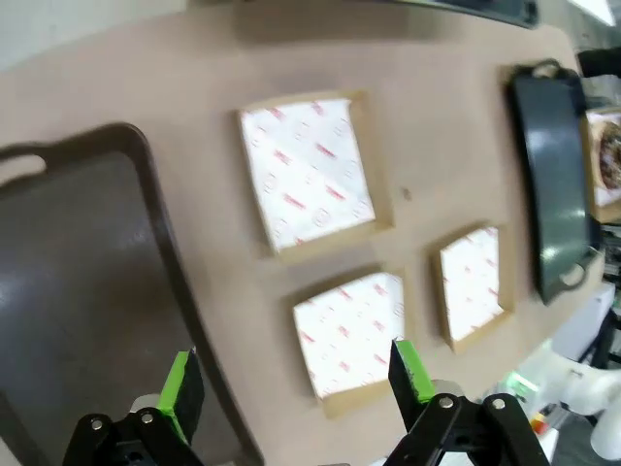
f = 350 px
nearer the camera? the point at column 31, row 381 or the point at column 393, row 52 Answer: the point at column 31, row 381
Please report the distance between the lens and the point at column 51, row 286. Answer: 268 millimetres
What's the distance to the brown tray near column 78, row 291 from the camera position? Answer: 278 millimetres
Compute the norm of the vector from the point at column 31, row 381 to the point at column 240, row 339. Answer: 235 millimetres
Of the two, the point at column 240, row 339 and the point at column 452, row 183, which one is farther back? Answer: the point at column 452, row 183
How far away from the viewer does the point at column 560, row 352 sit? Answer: 1692 millimetres
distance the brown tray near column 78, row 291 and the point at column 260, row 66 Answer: 281 millimetres
